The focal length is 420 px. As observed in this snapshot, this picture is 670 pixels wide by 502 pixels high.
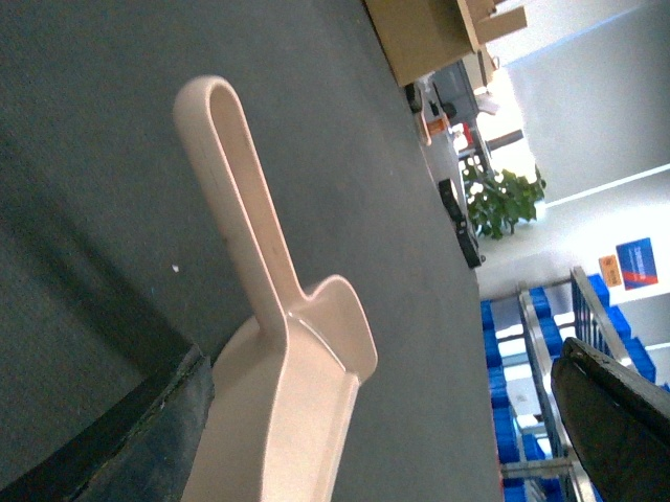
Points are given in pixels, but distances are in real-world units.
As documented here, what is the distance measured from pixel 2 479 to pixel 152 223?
5.58 inches

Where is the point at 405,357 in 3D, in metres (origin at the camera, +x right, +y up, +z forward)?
(0.083, -0.135, 0.586)

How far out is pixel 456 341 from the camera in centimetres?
91.6

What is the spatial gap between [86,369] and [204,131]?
0.12 meters

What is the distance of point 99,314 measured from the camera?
20.0 centimetres

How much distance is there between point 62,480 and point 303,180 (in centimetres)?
41.7

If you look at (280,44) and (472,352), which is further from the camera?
(472,352)

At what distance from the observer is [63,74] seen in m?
0.22

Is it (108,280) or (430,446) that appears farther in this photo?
(430,446)

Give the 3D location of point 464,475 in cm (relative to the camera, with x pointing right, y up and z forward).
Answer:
(18.8, -34.3, 66.5)

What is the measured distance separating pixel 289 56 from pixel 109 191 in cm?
39.1

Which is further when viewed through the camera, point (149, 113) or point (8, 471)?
point (149, 113)

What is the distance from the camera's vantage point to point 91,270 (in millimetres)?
203

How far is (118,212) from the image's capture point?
22.7 cm

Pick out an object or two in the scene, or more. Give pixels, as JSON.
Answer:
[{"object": "tray", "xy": [283, 397]}]

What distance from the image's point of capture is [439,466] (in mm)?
574

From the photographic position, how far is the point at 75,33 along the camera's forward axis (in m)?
0.24

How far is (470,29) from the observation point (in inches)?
41.70
